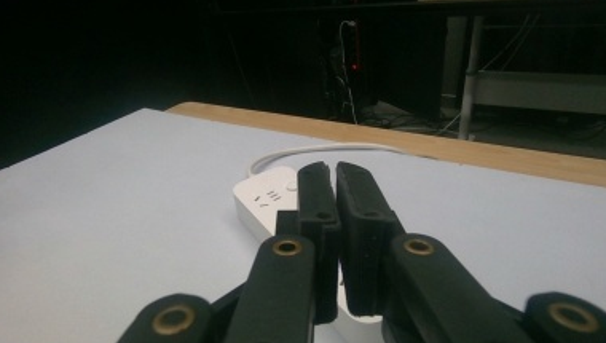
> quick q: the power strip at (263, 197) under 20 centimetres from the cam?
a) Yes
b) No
b
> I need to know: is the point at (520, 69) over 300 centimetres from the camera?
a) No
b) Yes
a
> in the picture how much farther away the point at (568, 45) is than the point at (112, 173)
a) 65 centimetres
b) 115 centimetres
b
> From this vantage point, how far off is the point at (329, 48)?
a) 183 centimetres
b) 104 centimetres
a
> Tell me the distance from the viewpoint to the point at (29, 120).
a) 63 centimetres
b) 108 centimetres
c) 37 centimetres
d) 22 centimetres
a
